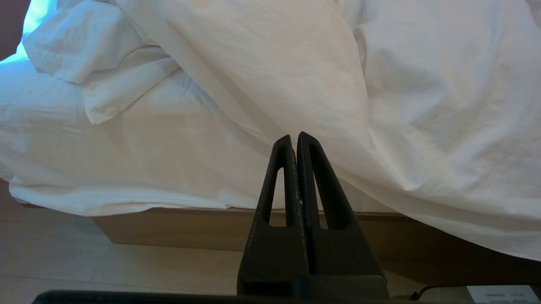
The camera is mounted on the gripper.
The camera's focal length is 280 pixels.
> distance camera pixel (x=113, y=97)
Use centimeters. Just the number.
42.2
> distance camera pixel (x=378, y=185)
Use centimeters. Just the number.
30.9
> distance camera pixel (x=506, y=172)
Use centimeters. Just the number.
29.9
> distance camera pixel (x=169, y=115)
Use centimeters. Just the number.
43.8
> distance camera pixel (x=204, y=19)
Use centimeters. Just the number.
30.2
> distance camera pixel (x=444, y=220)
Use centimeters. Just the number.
33.1
